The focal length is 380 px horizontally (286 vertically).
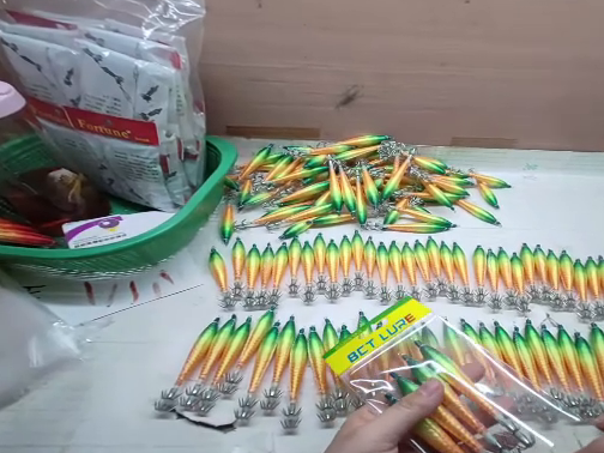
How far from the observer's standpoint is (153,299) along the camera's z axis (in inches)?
16.42

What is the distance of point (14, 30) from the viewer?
1.324ft

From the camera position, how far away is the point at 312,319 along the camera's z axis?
0.367 m

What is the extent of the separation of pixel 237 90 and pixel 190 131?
0.313 feet

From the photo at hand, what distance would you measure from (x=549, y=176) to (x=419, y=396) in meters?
0.494

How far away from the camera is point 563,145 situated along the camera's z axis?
18.73 inches

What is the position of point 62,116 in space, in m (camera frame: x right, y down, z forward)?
(-0.230, -0.145, 0.449)

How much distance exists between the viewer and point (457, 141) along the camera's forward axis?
1.646 ft

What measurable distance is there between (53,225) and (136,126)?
0.213m

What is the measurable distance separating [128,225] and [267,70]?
0.279 metres

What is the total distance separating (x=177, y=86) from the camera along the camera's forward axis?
0.408 m

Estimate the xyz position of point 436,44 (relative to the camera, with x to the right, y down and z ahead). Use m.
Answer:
(0.145, -0.258, 0.392)

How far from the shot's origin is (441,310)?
352mm

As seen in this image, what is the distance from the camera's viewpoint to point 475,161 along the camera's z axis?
51.7cm

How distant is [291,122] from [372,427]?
45.7cm

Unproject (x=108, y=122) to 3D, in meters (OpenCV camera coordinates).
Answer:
(-0.182, -0.135, 0.430)

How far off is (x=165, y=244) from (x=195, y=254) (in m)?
0.046

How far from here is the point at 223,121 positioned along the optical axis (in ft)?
1.758
